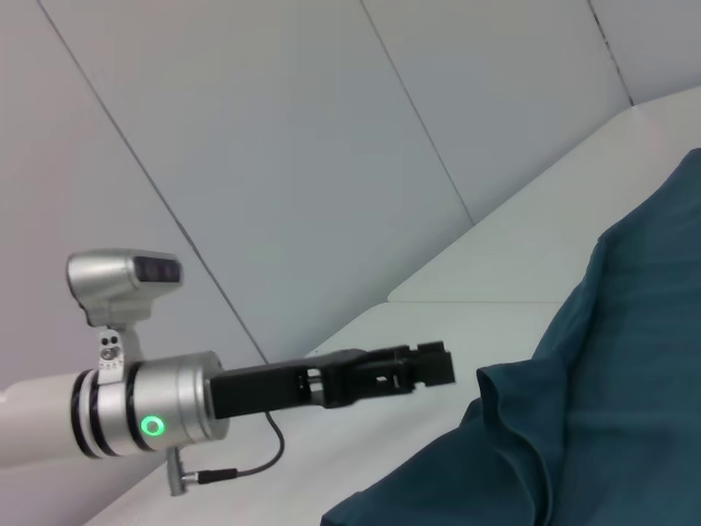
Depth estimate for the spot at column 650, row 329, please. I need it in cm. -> About 49.0 centimetres
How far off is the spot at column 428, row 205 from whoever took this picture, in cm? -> About 100.5 centimetres
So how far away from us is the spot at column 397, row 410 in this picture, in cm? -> About 59.2 centimetres
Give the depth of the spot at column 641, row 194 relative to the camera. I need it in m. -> About 0.756 metres
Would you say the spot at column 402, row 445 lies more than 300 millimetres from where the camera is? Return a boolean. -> True
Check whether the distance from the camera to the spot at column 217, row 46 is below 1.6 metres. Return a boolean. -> True
